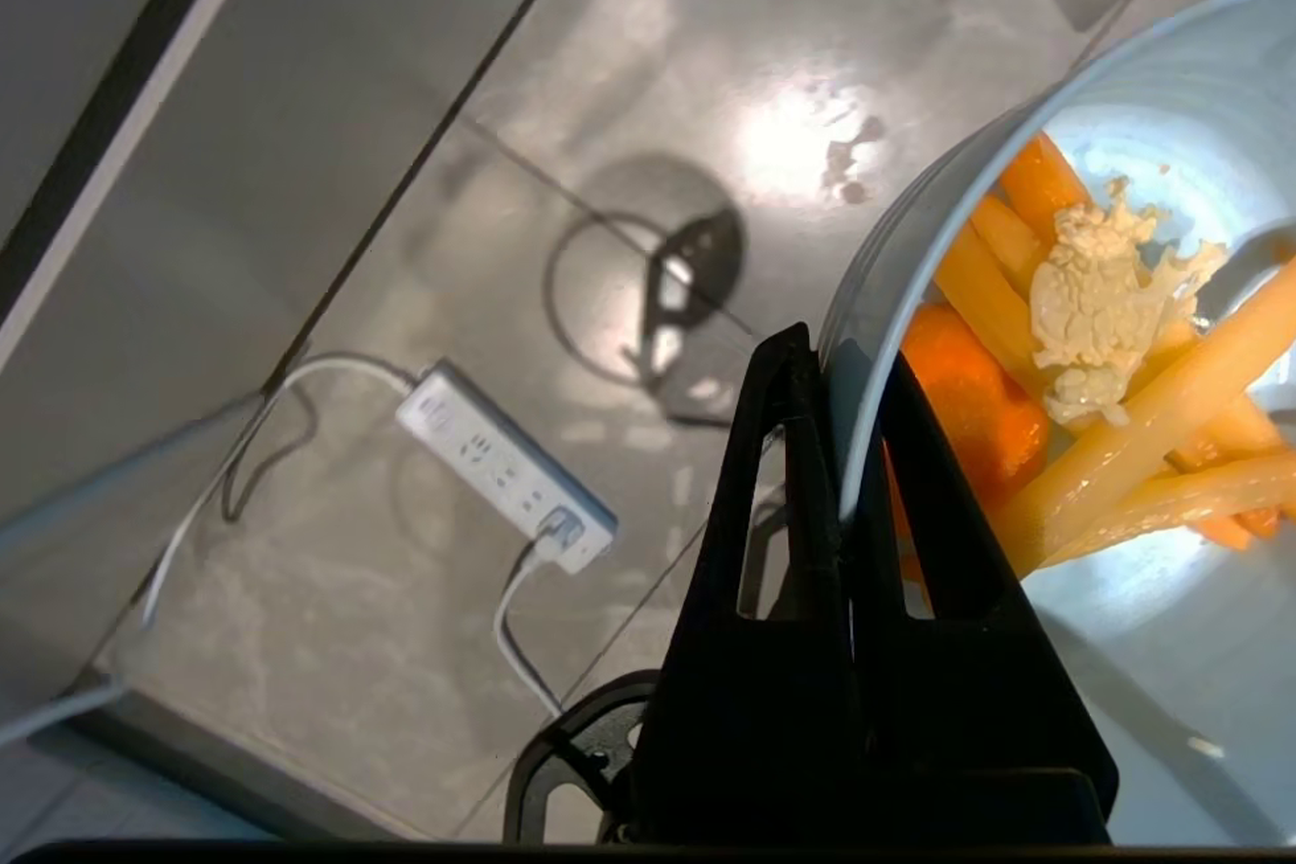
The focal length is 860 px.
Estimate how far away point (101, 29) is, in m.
0.235
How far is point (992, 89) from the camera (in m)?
0.698
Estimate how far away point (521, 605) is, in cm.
79.9
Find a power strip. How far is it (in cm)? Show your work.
Location: (454, 418)
Edges: (418, 386), (601, 552)
Span in the image = sqrt((601 - 418)^2 + (552 - 386)^2) = 247 px
Real span: about 20.8 cm
Depth = focal length * real span / span in the image = 860 * 20.8 / 247 = 72.4 cm
